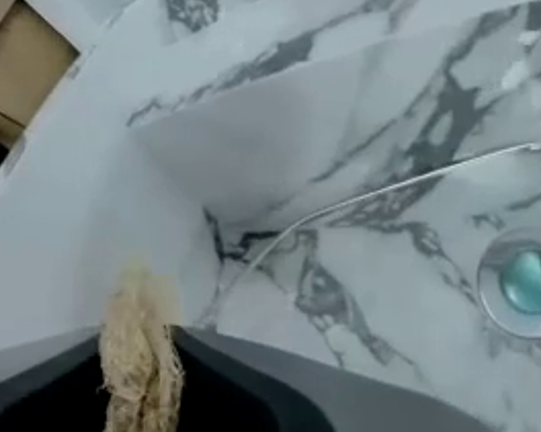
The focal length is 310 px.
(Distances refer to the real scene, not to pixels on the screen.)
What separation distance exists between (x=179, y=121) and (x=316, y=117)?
67 mm

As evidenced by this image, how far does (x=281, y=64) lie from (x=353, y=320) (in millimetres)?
145

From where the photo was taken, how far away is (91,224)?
13.5 cm

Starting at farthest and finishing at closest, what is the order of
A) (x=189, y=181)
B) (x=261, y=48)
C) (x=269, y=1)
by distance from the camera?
(x=189, y=181) → (x=269, y=1) → (x=261, y=48)

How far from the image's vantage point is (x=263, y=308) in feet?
0.70

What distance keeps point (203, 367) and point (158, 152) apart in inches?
5.11

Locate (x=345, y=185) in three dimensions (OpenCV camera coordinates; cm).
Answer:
(4.2, -1.6, 17.9)

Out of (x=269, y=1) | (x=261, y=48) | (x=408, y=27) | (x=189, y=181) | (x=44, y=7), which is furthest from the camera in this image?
(x=44, y=7)

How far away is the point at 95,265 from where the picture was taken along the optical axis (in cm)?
13.7

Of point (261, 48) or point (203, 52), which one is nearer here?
point (261, 48)

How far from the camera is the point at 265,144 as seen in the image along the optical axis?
15.7cm

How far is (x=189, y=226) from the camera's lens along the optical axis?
8.26 inches

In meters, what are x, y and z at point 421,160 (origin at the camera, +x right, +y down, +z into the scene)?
(0.074, -0.025, 0.155)

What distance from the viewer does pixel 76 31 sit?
16.27 inches

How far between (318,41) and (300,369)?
0.11m

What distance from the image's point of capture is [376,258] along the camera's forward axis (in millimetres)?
202

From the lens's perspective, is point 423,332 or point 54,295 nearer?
point 54,295

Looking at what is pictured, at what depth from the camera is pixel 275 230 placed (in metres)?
0.24

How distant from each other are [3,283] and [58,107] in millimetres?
88

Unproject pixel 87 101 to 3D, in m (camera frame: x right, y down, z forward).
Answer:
(-0.091, -0.060, 0.132)

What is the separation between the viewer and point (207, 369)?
0.250 feet

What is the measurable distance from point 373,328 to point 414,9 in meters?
0.15

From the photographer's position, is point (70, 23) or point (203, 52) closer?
point (203, 52)
